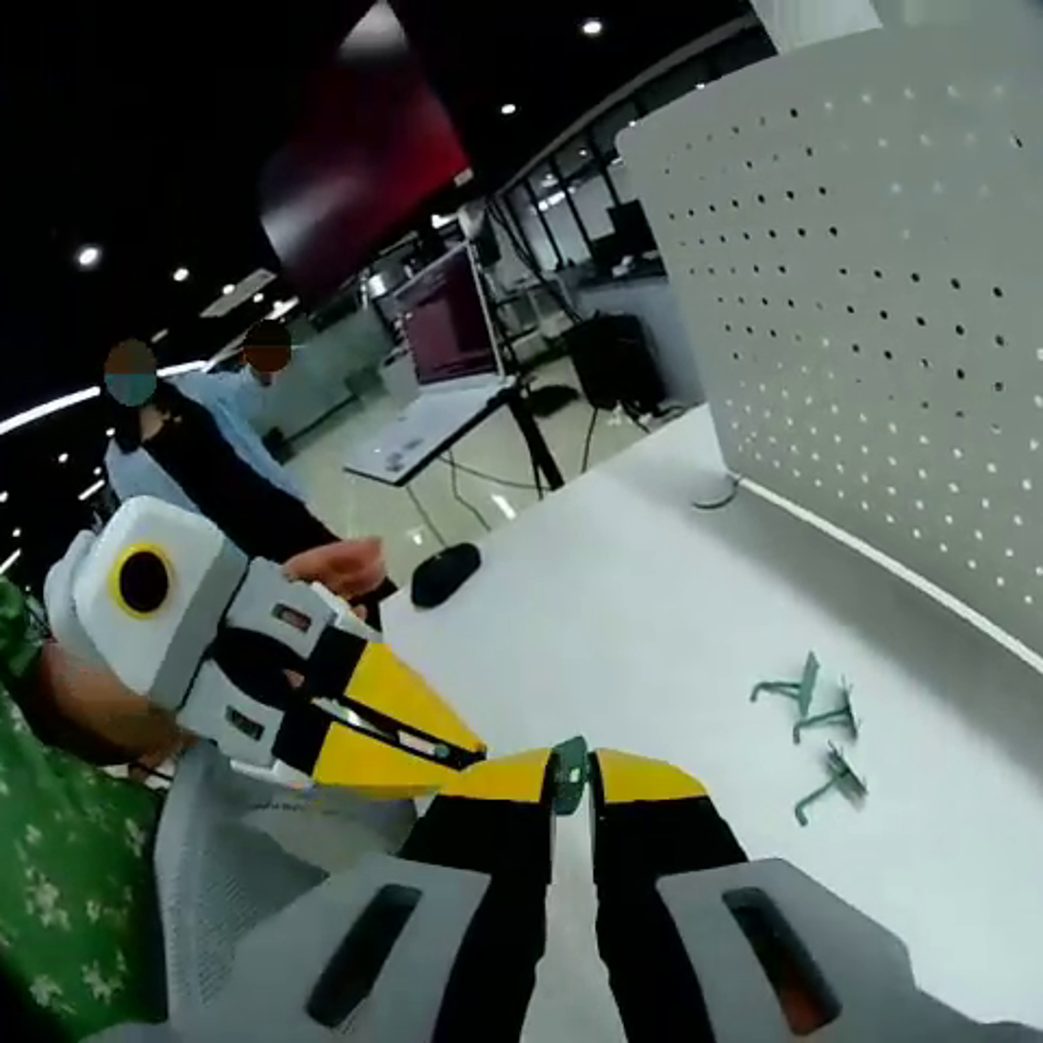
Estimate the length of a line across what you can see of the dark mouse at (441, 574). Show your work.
True size: about 9.9 cm
Endpoints: (411, 599), (475, 548)
Size in the image = sqrt((475 - 411)^2 + (599 - 548)^2) = 82 px
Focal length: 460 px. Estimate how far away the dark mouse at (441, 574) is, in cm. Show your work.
Depth = focal length * true size / size in the image = 460 * 9.9 / 82 = 55.5 cm
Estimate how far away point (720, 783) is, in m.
0.25
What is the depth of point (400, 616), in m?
0.53
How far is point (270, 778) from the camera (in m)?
0.12
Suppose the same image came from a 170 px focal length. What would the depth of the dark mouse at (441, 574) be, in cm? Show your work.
Depth = focal length * true size / size in the image = 170 * 9.9 / 82 = 20.5 cm
